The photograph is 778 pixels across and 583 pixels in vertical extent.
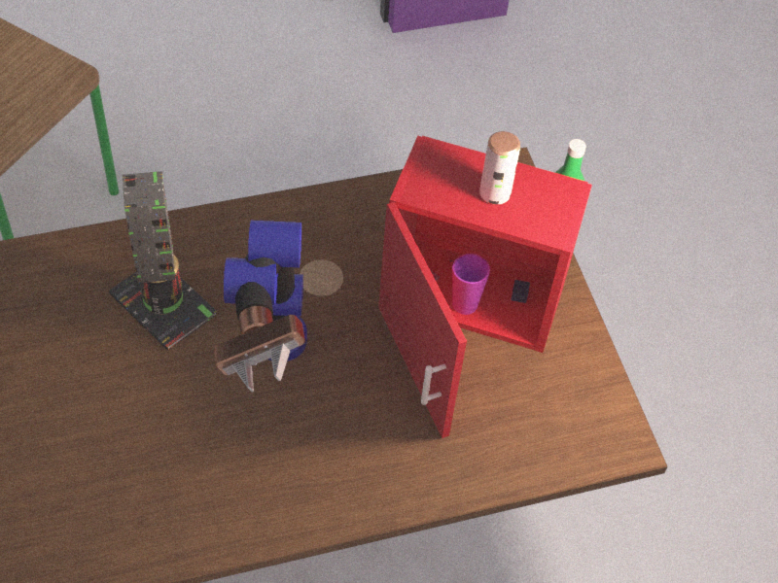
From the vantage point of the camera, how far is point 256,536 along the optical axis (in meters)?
2.16

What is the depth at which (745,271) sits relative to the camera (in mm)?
3558

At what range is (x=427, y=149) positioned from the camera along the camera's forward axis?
2259 millimetres

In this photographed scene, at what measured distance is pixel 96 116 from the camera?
10.933ft

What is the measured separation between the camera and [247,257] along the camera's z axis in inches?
80.93

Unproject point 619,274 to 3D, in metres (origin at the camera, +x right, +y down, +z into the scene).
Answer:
(0.632, -0.047, 3.530)

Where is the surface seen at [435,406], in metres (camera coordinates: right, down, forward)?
(0.081, 0.202, 2.264)

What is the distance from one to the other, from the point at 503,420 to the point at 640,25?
2.17 meters

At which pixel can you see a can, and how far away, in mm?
(499, 167), 2111 mm

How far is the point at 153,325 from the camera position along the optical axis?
7.805ft

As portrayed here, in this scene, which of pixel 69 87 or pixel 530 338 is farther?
pixel 69 87

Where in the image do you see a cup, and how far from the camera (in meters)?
(469,282), 2.323 meters

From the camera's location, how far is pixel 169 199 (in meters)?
3.60

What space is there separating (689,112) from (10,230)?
2009mm

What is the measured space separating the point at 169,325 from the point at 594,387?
0.79 meters

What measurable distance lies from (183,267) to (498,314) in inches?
23.93

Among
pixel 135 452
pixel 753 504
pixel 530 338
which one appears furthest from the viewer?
pixel 753 504

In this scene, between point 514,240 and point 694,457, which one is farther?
point 694,457

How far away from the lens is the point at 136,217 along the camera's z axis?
214.6 cm
